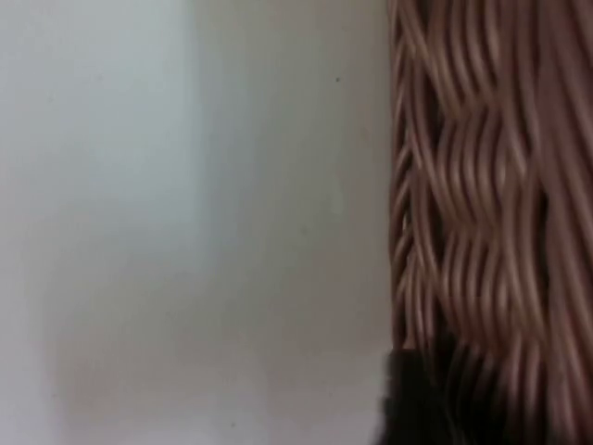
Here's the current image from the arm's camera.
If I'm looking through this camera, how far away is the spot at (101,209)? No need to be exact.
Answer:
0.11 metres
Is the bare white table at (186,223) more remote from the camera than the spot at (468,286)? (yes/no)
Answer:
yes
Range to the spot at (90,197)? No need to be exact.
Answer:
0.11 metres
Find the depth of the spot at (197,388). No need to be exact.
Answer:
0.13 metres
